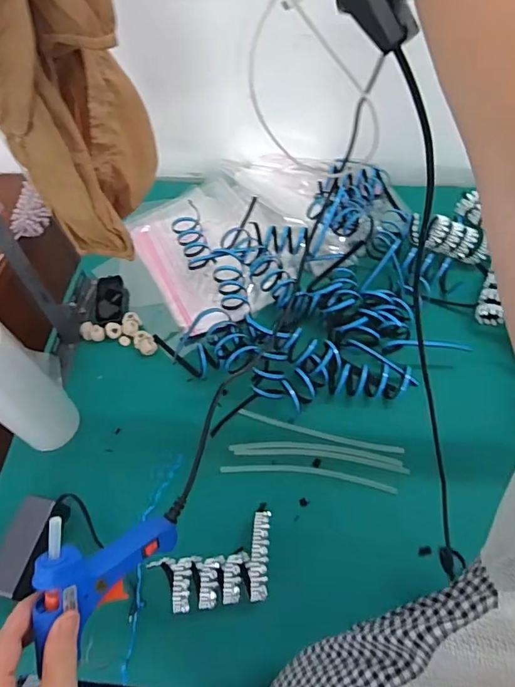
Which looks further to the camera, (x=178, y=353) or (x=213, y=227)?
(x=213, y=227)

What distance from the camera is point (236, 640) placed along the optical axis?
623 millimetres

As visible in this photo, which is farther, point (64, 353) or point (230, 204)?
point (230, 204)

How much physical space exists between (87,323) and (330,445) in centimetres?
48.8

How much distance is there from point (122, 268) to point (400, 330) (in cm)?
55.1

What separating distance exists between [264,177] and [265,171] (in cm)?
1.3

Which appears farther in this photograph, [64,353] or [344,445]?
[64,353]

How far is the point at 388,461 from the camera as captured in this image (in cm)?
71.3

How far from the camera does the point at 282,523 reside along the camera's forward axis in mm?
672

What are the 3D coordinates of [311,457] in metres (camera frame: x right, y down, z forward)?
(0.083, 0.176, 0.730)

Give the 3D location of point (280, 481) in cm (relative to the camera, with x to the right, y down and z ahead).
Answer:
(3.5, 20.6, 70.5)

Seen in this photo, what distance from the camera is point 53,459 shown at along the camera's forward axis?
744mm

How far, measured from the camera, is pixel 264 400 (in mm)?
769

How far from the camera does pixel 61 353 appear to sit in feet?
2.808

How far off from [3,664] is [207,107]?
3.297 ft

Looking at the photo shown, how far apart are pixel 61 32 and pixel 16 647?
1.617 feet

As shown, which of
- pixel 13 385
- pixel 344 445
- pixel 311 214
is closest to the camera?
pixel 13 385

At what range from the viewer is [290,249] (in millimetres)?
919

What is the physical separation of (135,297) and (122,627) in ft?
1.829

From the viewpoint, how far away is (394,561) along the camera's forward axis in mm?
650

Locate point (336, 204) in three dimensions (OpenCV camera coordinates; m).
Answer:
(0.150, -0.264, 0.899)

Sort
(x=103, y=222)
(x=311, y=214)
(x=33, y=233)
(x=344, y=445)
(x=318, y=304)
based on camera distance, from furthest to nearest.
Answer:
(x=33, y=233), (x=311, y=214), (x=318, y=304), (x=344, y=445), (x=103, y=222)

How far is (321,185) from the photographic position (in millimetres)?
1042
